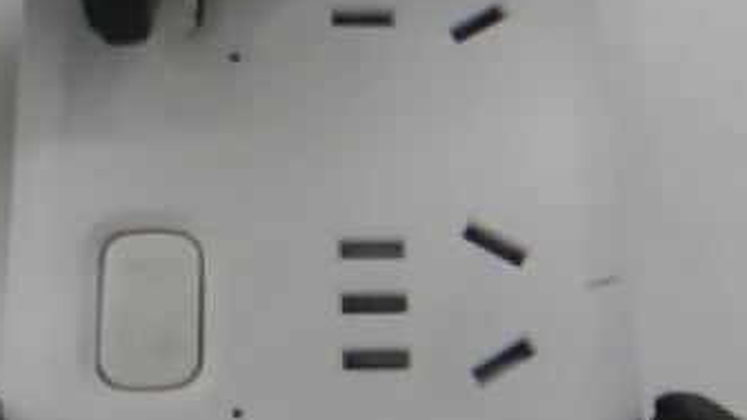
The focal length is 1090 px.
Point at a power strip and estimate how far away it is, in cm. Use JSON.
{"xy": [321, 376], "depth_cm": 12.1}
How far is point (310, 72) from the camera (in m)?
0.13
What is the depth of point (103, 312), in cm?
12.2
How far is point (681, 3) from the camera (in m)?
0.17
